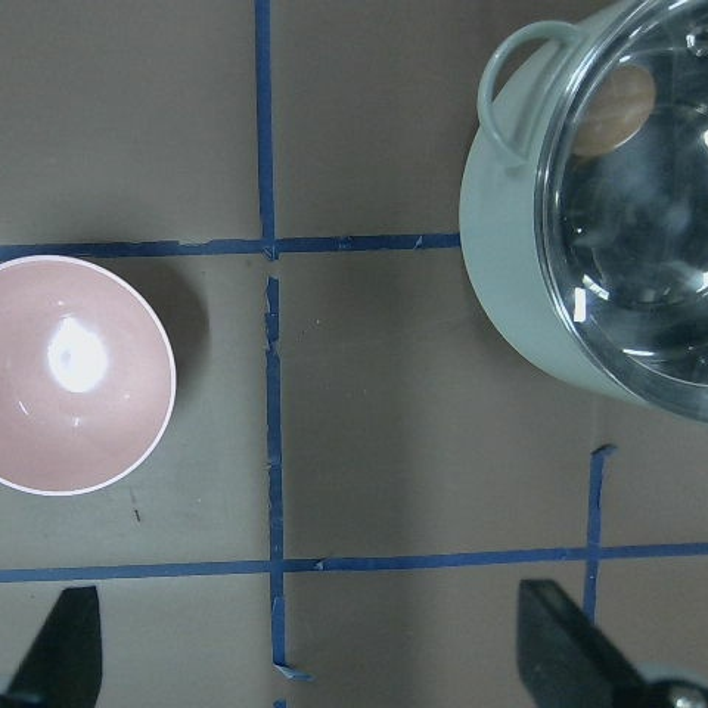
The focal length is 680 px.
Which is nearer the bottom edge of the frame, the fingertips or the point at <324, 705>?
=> The point at <324, 705>
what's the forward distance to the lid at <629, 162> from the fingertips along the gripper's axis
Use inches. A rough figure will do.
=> 11
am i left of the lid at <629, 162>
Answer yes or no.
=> Yes
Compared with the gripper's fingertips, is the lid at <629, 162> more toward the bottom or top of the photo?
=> Top
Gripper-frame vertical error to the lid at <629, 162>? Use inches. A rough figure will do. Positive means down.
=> -6
